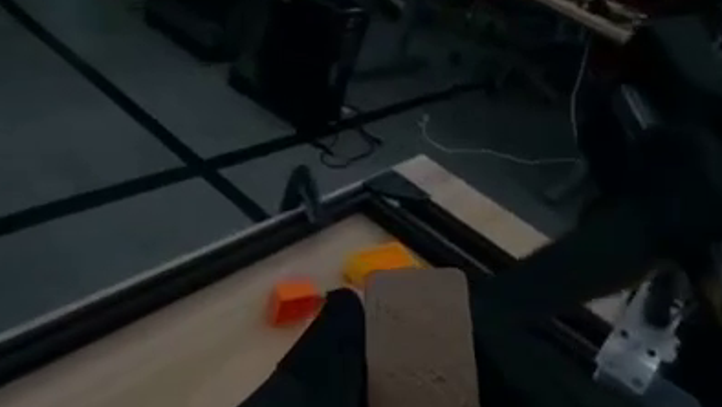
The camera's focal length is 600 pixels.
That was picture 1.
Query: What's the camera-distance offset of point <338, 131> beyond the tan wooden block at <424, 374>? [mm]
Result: 2522 millimetres
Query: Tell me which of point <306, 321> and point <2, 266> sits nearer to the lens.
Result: Point <306, 321>
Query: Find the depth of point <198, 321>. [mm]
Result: 469 millimetres
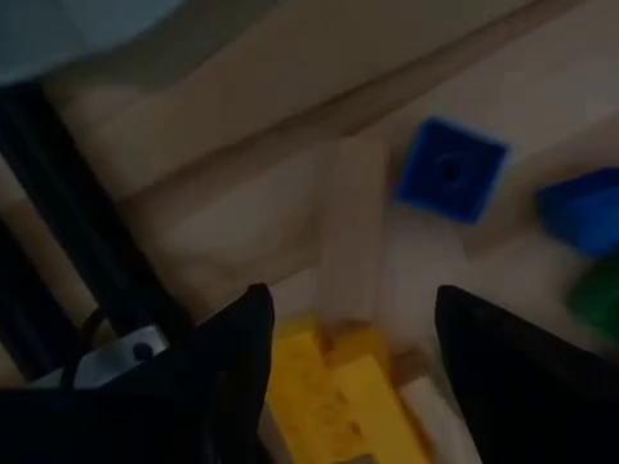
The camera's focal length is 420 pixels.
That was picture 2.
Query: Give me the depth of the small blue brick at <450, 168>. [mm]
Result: 153 millimetres
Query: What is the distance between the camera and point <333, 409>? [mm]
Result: 178 millimetres
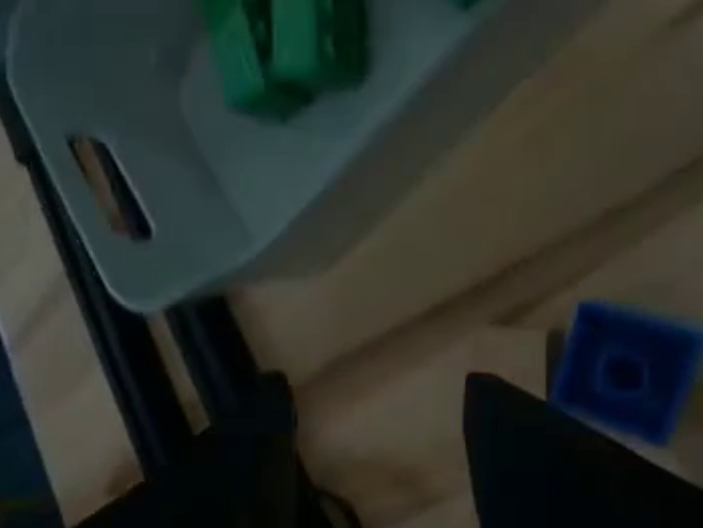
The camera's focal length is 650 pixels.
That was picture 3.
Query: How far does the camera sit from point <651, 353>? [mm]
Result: 179 millimetres
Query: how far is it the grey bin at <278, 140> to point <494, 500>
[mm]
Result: 212 millimetres
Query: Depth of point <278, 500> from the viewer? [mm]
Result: 83 millimetres
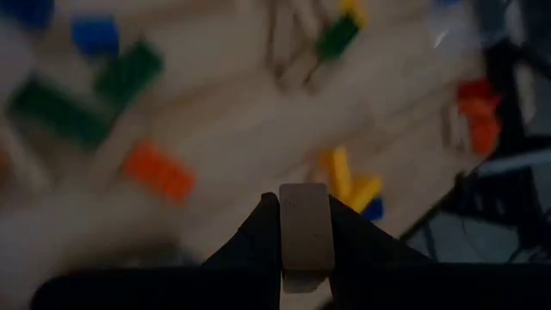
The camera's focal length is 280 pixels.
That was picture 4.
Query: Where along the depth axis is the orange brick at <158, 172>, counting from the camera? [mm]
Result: 267 millimetres
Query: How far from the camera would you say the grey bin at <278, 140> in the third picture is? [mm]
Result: 277 millimetres
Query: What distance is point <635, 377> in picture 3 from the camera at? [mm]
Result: 181 millimetres
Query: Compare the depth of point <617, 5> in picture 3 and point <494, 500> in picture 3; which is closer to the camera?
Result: Point <494, 500> in picture 3
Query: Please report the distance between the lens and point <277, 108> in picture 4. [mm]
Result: 349 millimetres
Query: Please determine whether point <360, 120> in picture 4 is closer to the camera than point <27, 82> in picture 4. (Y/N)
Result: N
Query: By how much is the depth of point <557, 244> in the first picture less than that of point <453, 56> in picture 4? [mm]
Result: 364 millimetres
